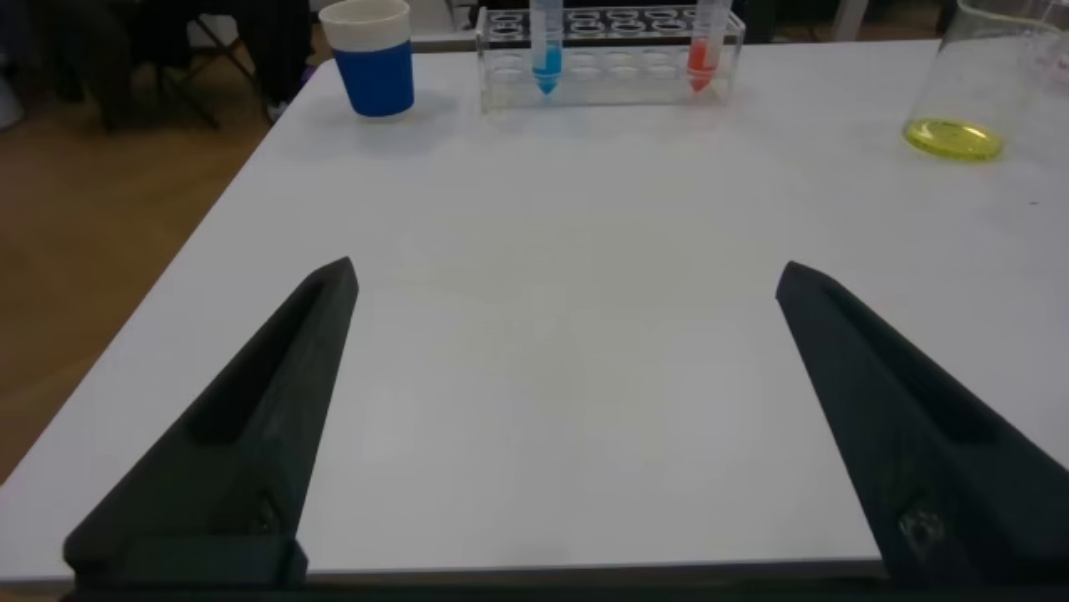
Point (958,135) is 2.2 cm above the table.
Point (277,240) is 0.0 cm above the table.
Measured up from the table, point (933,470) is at 15.0 cm.
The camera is 22.4 cm above the table.
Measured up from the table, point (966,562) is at 14.5 cm.
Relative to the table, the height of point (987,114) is 4.0 cm.
